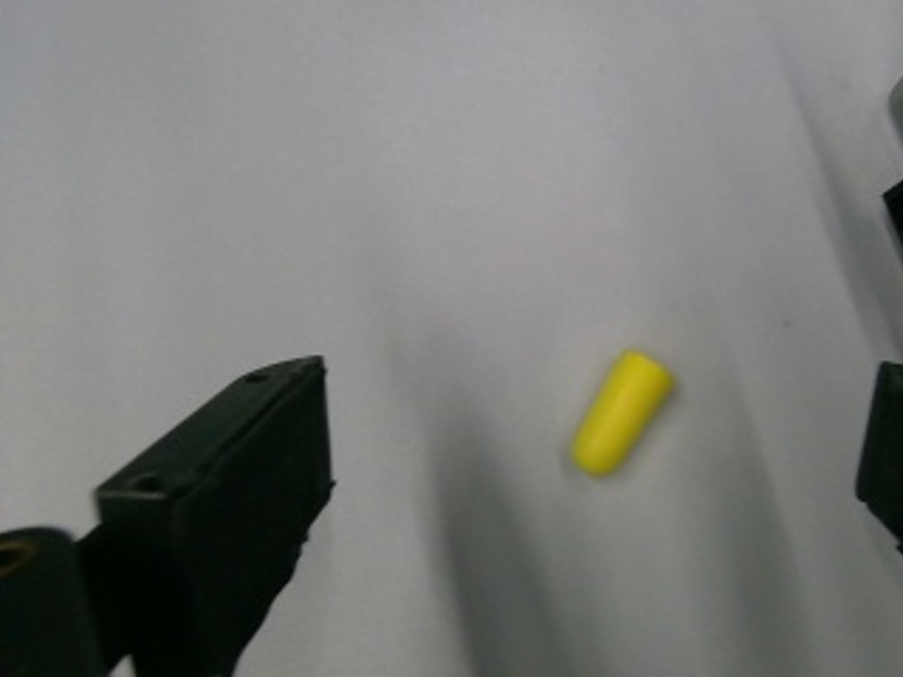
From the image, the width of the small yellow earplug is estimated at 0.011 meters.
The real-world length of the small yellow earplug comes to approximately 0.025 meters.
